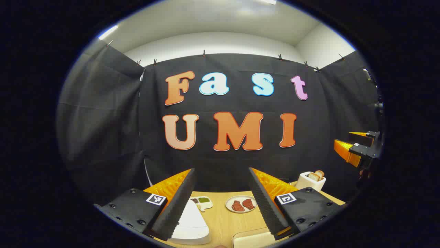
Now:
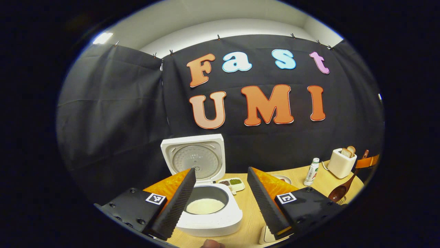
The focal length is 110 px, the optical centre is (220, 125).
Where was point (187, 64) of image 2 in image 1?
[166, 79]
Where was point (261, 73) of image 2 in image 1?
[236, 98]
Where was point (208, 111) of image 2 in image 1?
[179, 132]
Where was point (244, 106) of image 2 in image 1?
[215, 132]
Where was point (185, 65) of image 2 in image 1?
[164, 79]
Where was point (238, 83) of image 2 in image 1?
[212, 107]
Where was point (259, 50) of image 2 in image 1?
[240, 73]
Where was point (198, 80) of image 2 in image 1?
[174, 98]
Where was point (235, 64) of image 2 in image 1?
[212, 86]
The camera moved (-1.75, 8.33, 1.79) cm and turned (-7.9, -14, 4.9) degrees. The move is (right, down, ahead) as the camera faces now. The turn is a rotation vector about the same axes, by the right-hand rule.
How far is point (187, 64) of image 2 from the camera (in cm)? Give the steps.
Match in image 1: (166, 79)
Lens distortion: too large to triangulate
Depth by eye ≈ 86.0 cm
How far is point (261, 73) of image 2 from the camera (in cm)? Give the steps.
Match in image 1: (236, 98)
Lens distortion: too large to triangulate
Depth by eye ≈ 66.4 cm
